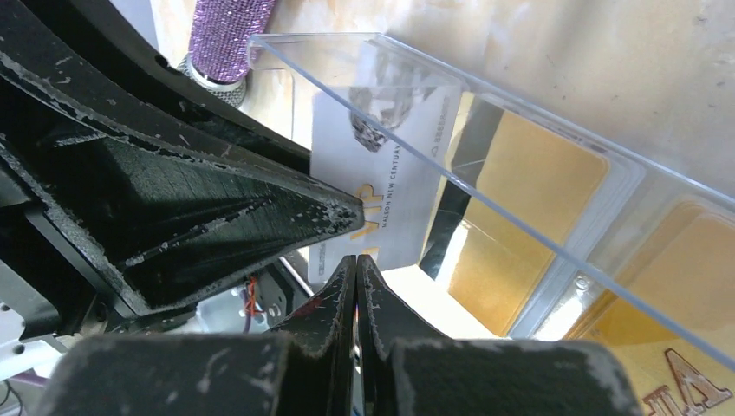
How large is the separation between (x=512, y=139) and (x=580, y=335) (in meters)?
0.07

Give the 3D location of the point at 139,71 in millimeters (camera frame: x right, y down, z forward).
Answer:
(-66, -40, 108)

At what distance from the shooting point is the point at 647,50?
97mm

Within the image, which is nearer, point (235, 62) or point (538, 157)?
point (538, 157)

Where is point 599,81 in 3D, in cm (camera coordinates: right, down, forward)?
(6.7, -3.7, 10.8)

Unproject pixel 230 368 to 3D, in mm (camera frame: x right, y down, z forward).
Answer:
(-12, 13, 31)

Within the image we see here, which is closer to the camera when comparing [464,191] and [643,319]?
[643,319]

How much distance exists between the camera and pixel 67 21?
100 millimetres

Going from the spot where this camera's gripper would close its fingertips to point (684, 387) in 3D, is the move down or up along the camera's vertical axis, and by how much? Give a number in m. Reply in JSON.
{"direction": "down", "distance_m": 0.029}

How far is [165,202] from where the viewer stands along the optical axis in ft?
0.37

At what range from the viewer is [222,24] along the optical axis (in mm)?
220

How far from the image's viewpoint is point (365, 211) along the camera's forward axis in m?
0.14

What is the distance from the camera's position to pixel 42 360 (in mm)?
303

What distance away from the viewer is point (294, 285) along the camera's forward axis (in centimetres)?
34.8

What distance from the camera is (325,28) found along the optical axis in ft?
0.65

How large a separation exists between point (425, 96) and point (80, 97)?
97 millimetres

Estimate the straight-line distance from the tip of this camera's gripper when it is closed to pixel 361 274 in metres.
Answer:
0.03

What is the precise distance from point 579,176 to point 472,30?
63mm

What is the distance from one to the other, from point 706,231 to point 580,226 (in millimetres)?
31

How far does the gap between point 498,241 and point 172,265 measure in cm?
12.3

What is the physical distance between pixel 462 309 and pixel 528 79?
10.8 centimetres

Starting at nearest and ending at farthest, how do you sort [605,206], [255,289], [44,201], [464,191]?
1. [44,201]
2. [605,206]
3. [464,191]
4. [255,289]

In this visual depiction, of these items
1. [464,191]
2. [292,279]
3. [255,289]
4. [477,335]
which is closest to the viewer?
[464,191]

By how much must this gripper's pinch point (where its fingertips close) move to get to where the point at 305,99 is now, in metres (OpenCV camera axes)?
(-0.035, -0.090, 0.086)

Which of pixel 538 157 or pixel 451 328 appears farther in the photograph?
pixel 451 328

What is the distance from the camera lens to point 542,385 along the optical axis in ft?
0.10

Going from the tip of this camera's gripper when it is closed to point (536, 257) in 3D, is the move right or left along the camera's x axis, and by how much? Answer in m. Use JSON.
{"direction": "right", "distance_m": 0.068}
